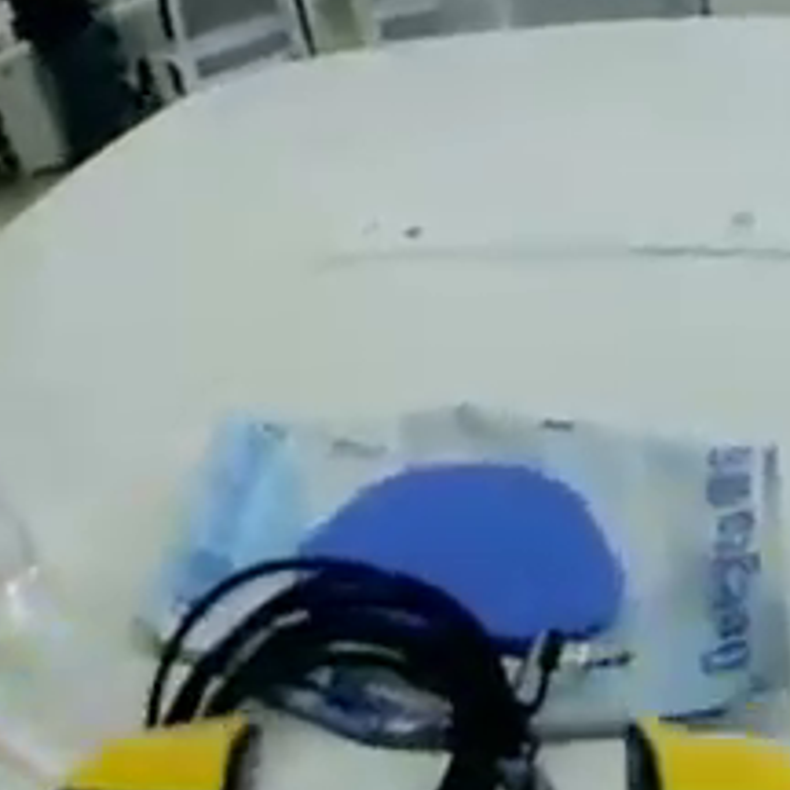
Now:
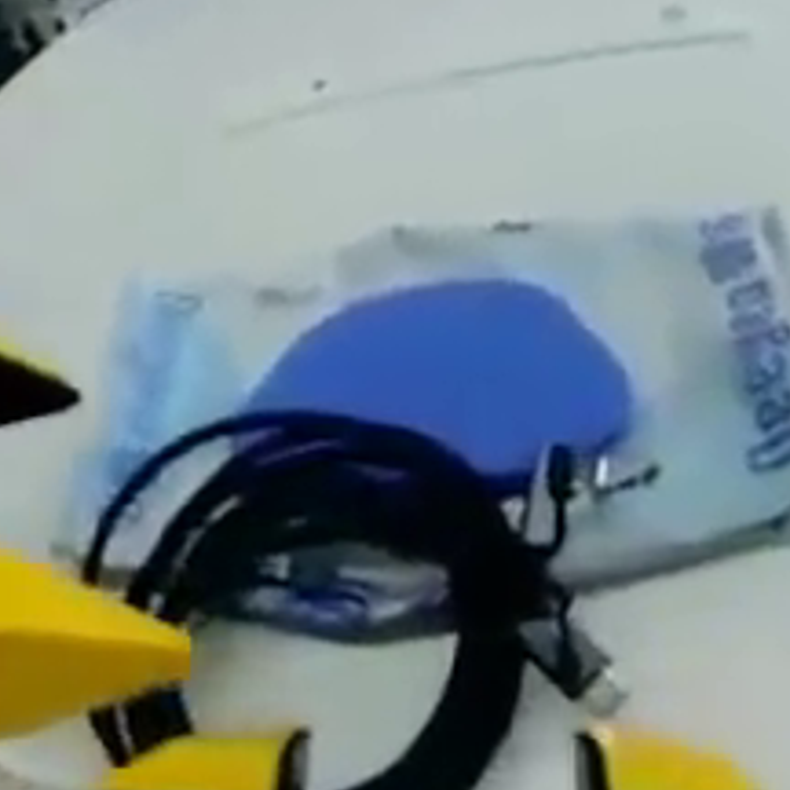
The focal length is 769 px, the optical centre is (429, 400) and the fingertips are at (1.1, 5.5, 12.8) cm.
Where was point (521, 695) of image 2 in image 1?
out of view
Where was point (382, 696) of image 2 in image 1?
out of view
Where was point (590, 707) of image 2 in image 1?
out of view
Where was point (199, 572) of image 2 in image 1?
[256, 668]
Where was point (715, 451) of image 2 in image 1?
[678, 650]
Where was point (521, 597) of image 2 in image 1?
[504, 738]
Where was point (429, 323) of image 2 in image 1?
[473, 499]
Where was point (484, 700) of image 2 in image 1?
out of view
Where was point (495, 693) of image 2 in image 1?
out of view
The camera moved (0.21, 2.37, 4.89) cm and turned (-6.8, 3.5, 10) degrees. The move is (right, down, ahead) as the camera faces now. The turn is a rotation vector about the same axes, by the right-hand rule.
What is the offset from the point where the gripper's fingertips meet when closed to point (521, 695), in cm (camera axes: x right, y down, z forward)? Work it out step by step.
Match in image 1: out of view, so can't triangulate
Estimated depth ≈ 14.7 cm
Right of the camera ≈ 1.9 cm
Down from the camera ≈ 6.0 cm
Offset = (right, down, depth) - fingertips = (1.9, 6.0, 14.7) - (1.1, 5.5, 12.8) = (0.8, 0.5, 1.9) cm
Between the fingers? no
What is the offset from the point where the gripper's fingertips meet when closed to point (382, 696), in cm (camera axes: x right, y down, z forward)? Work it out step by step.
Match in image 1: out of view, so can't triangulate
Estimated depth ≈ 16.5 cm
Right of the camera ≈ -1.1 cm
Down from the camera ≈ 6.7 cm
Offset = (right, down, depth) - fingertips = (-1.1, 6.7, 16.5) - (1.1, 5.5, 12.8) = (-2.2, 1.2, 3.7) cm
Between the fingers? no
